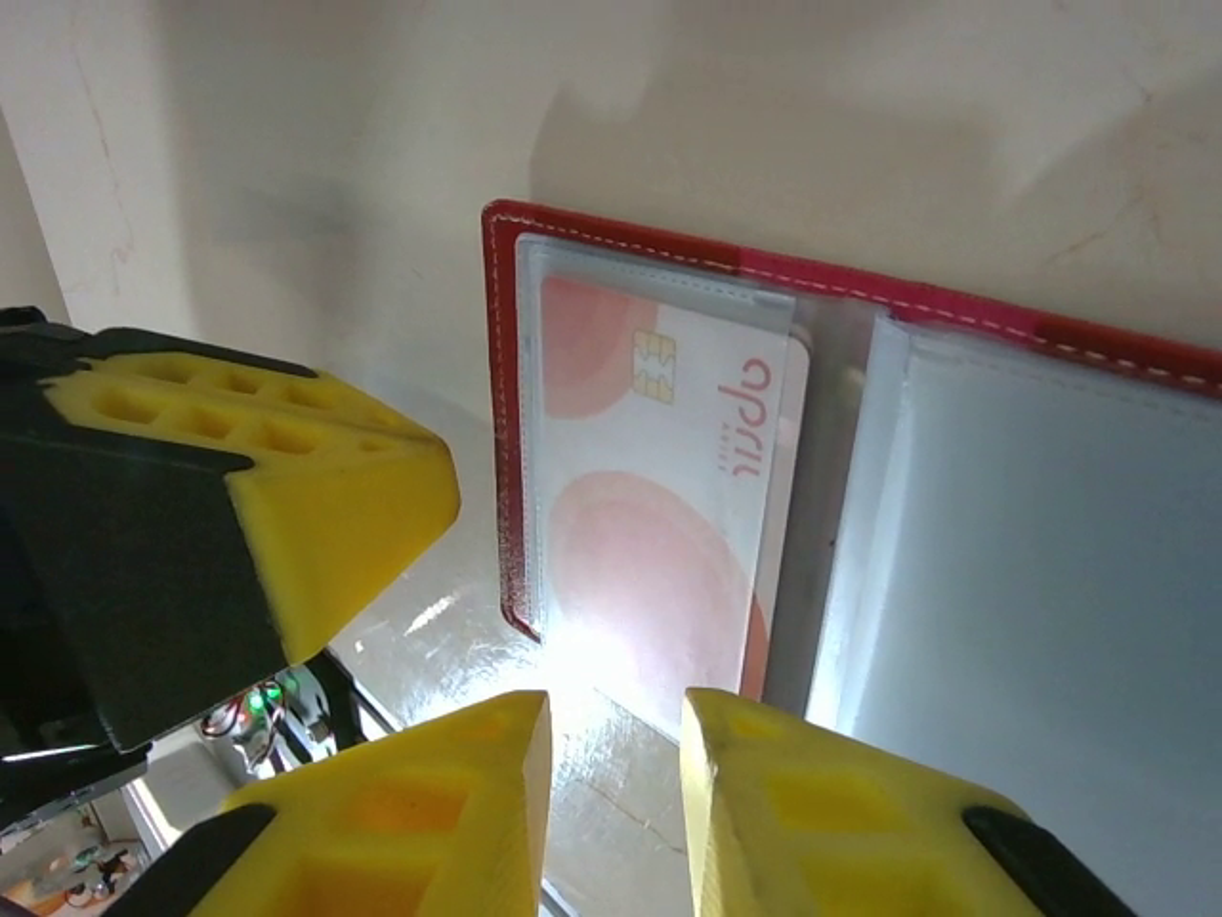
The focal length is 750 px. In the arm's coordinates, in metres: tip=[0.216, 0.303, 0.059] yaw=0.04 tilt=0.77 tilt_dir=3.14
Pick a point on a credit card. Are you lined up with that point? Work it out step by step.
Credit card: at (659, 478)
Where the gripper would land, going straight down: (786, 598)
Offset right in the picture: about -0.027 m
Offset up in the picture: about 0.012 m
Picture right, in the arm's axes = (cos(yaw), sin(yaw)) = (cos(0.04), sin(0.04)) = (0.999, 0.040)
Picture up, in the arm's axes = (-sin(yaw), cos(yaw)) = (-0.040, 0.999)
Move = offset right * picture right + offset up * picture up = -0.027 * (0.999, 0.040) + 0.012 * (-0.040, 0.999) = (-0.027, 0.011) m
Target = tip + move = (0.216, 0.303) + (-0.027, 0.011) = (0.189, 0.314) m
Distance to move = sqrt((-0.027)^2 + 0.011^2) = 0.029 m
Lined up (within 0.02 m)? 0.029 >= 0.02, so no
